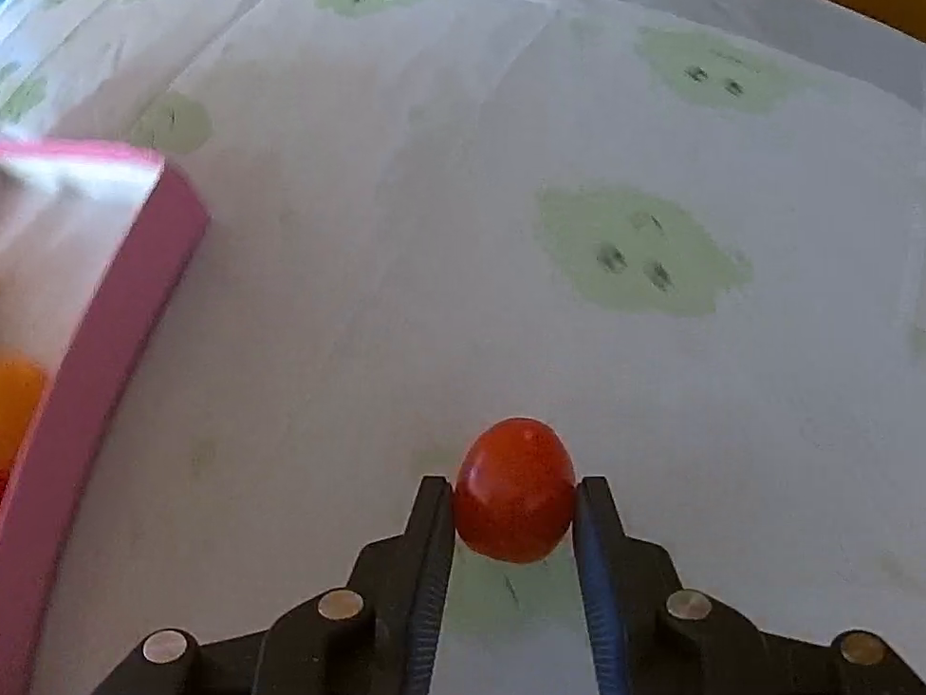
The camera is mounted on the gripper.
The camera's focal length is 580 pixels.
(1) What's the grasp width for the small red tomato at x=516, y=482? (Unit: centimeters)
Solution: 2.4 cm wide.
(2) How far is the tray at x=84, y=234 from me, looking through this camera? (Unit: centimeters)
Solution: The depth is 19.4 cm.
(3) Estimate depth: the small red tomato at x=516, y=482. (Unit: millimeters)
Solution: I'd say 110 mm.
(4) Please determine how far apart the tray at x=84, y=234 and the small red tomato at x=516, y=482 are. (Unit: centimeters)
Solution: I'd say 21.1 cm.
